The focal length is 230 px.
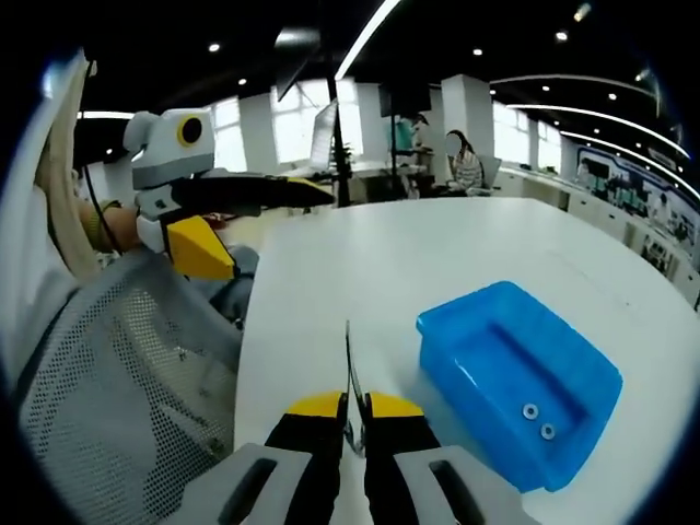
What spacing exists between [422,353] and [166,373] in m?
0.233

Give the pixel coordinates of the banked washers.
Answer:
(548, 432)

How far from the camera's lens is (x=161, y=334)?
159mm

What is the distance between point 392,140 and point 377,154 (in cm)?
267.8

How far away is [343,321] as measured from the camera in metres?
0.254

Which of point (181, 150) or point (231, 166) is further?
point (231, 166)

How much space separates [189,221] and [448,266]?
0.334 metres

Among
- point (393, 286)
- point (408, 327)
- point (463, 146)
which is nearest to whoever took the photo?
point (408, 327)

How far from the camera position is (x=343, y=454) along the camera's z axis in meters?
0.130

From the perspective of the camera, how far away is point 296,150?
354.9 cm

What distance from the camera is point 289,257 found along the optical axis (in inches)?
16.09

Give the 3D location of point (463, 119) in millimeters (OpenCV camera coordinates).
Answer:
(1753, -2559, 2709)

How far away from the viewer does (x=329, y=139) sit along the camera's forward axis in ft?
2.068

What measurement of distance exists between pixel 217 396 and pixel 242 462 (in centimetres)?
18.5

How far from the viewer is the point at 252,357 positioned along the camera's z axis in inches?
8.44

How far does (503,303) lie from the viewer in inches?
7.76

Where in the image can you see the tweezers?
(348, 354)

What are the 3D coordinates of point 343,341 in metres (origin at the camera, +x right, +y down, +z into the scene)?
(-0.009, 0.062, 0.227)

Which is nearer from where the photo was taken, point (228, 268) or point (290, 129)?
point (228, 268)
